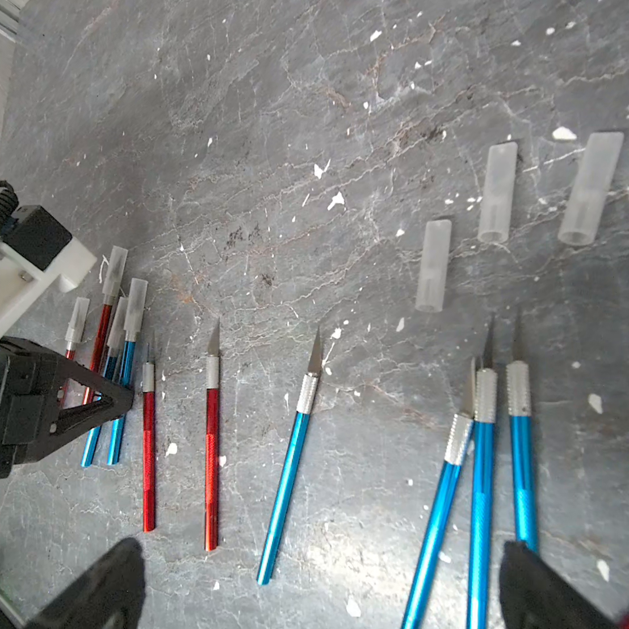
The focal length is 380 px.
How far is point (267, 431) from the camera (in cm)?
23.2
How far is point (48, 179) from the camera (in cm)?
44.6
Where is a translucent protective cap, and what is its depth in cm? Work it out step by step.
Position in the image: (439, 229)
Endpoints: (428, 312), (440, 220)
Size in the image = √((440 - 428)² + (312 - 220)²) = 93 px
Actual size ≈ 4.3 cm
Distance = focal length × actual size / size in the image = 380 × 4.3 / 93 = 17.6 cm
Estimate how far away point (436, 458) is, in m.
0.177
